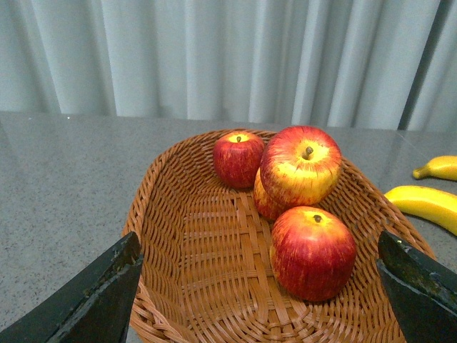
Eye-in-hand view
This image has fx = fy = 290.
Prompt: how much sideways and how much vertical for the gripper to target the apple basket seen at (186, 236)
Response: That's 0.053 m to the left and 0.135 m down.

Prompt: Is the apple basket seen at (186, 236) beyond where the jaws end up after a 0.3 m advance along their pointing direction? Write 1 for yes and 0 for no.
Response: 0

